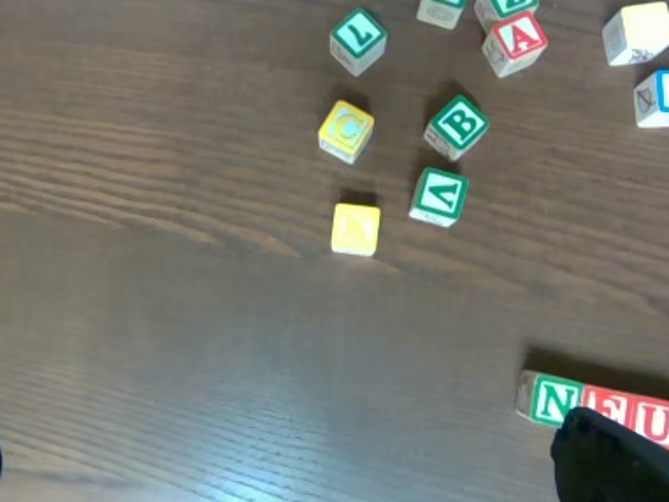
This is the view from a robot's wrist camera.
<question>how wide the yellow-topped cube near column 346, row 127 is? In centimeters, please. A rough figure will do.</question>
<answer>3 centimeters</answer>
